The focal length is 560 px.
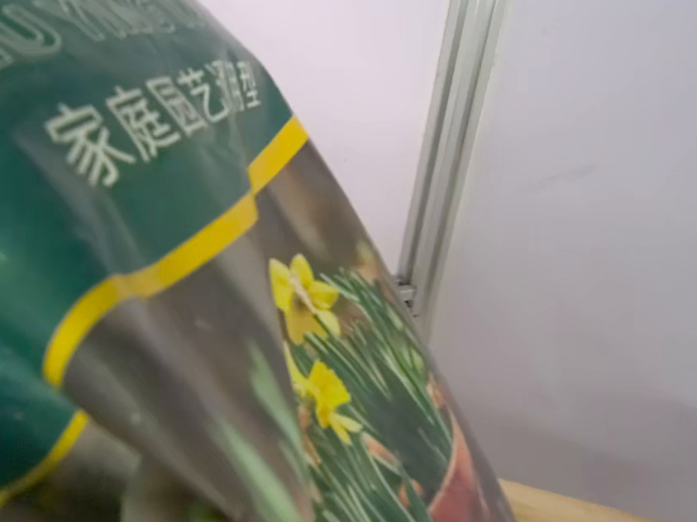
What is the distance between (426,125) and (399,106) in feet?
0.11

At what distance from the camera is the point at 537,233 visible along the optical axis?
1.467 ft

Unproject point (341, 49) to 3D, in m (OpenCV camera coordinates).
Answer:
(-0.009, -0.149, 0.433)

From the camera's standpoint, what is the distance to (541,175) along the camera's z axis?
17.25 inches

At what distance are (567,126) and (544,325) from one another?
5.36 inches

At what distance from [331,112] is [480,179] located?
0.14m

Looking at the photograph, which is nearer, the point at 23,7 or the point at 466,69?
the point at 23,7

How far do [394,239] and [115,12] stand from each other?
45.0cm

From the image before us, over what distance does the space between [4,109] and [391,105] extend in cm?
42.7

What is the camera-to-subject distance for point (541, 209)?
0.44 metres

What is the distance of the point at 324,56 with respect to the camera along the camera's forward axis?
43.0 centimetres

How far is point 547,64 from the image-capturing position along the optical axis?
425mm

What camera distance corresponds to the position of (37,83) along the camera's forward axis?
0.07 metres

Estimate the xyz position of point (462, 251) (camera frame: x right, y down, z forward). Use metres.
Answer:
(0.096, -0.007, 0.521)

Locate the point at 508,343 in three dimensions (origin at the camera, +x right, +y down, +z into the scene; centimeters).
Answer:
(12.7, 6.4, 48.5)

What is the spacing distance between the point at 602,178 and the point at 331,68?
201 millimetres

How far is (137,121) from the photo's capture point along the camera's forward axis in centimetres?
8.8

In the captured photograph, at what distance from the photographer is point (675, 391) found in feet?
1.30

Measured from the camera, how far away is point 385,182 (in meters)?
0.51
